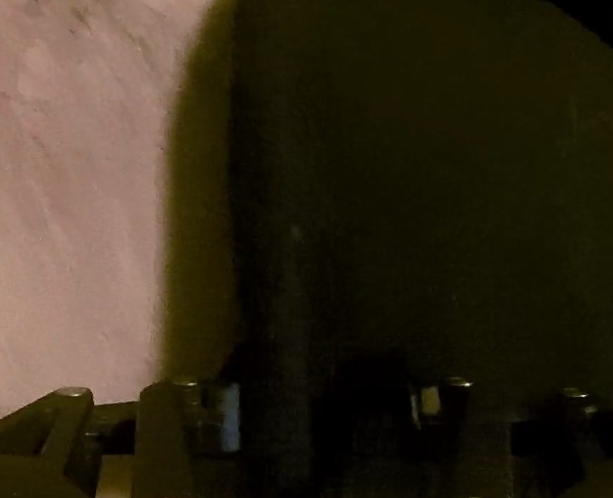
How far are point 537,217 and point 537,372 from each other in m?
0.064

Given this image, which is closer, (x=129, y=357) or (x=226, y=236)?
(x=129, y=357)

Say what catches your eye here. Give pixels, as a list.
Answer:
- black garment (496, 163)

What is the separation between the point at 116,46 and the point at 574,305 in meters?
0.209

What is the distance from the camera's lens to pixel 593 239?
0.705 ft

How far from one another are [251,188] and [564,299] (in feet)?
0.443

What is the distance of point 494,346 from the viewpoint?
173 mm

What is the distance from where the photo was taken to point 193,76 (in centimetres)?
18.9

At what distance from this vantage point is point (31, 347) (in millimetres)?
145

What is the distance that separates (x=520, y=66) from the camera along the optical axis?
23.9cm

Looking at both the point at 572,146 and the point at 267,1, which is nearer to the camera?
the point at 267,1

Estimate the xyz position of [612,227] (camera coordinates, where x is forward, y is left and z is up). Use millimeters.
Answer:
(225, -149, 10)

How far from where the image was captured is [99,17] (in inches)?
7.02

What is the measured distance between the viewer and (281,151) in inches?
5.88

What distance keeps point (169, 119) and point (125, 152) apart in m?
0.021

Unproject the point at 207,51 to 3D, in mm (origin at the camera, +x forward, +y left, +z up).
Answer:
(194, 39, 77)

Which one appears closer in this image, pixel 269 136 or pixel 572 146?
pixel 269 136

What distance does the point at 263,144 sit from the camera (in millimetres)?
149
